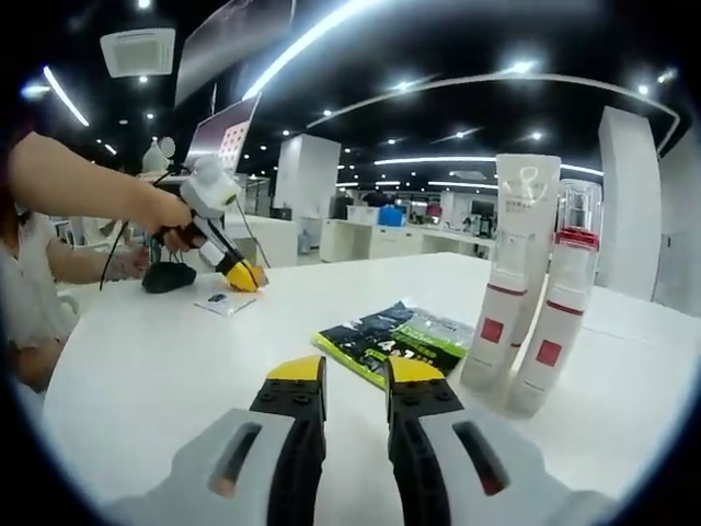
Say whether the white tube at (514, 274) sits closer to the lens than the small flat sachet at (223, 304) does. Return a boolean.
true

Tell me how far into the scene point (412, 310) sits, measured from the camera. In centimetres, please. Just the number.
28.8

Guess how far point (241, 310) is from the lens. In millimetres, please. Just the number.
252

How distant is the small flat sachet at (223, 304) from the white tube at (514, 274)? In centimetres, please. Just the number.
30.6

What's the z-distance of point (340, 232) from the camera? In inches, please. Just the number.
143.4

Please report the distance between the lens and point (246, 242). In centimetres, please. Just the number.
177.8

